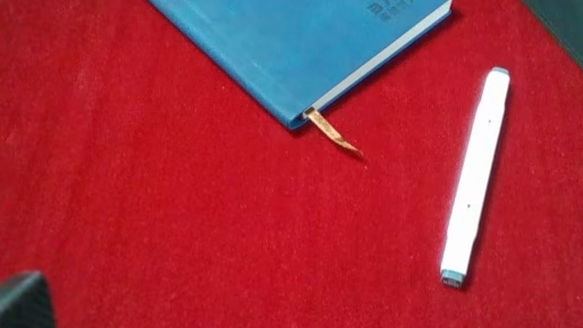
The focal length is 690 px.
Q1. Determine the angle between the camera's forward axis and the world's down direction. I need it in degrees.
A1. Approx. 31 degrees

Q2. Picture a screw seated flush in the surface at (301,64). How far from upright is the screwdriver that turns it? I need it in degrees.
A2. Approx. 0 degrees

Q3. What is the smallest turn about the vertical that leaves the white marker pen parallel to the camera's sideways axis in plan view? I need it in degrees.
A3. Approx. 71 degrees

